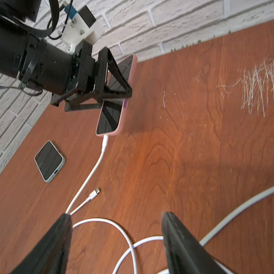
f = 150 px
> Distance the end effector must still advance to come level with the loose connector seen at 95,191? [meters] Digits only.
0.166
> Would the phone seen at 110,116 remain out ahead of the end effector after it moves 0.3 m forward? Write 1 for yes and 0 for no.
0
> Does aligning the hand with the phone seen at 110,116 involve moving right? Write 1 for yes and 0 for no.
0
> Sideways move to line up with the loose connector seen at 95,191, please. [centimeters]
left by 4.8
